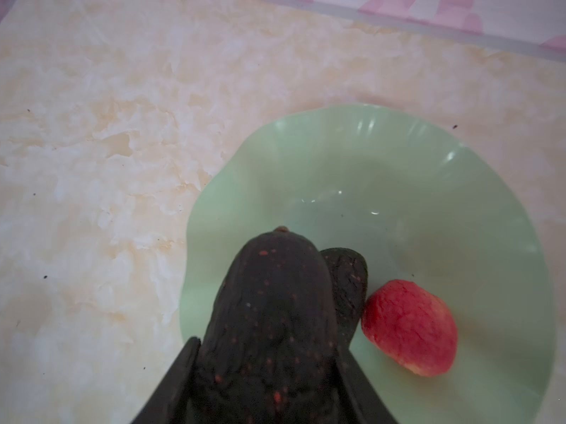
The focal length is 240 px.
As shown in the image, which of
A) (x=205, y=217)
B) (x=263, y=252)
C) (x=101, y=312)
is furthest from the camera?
(x=101, y=312)

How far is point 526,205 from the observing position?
0.228m

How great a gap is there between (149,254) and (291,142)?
167mm

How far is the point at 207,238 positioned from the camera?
0.165 metres

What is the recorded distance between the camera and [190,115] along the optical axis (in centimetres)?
25.4

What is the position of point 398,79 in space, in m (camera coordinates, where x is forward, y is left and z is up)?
(0.260, -0.118, 0.128)

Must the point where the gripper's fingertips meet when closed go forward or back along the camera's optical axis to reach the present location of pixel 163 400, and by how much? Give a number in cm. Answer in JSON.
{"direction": "back", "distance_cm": 3.9}

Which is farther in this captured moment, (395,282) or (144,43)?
(144,43)

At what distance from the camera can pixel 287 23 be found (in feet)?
0.920

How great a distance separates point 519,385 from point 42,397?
13.86 inches

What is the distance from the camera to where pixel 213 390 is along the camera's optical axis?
59 mm

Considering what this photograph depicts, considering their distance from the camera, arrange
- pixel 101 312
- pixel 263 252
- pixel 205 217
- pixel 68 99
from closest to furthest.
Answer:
pixel 263 252 < pixel 205 217 < pixel 101 312 < pixel 68 99

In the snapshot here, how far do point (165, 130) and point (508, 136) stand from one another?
13.31 inches

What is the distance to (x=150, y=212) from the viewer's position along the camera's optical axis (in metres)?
0.228

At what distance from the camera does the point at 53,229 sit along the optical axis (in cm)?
22.4

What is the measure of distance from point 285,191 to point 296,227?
0.109 ft

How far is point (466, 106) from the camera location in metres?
0.252

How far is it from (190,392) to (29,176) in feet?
1.065

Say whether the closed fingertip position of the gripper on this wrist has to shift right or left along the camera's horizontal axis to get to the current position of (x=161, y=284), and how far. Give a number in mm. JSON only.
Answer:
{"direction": "left", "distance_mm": 103}

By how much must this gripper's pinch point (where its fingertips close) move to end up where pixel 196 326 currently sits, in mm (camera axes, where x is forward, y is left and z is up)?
(59, 47, -21)

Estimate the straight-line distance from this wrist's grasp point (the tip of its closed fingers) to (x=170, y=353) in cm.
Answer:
15.2

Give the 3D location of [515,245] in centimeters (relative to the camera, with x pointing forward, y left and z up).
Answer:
(16.3, -14.3, -1.9)

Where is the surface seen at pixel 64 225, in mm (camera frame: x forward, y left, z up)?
(225, 229, -14)

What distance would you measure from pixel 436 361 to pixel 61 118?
16.06 inches

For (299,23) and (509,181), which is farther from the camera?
(299,23)

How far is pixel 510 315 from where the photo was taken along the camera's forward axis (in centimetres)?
15.6

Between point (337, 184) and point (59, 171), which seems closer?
point (337, 184)
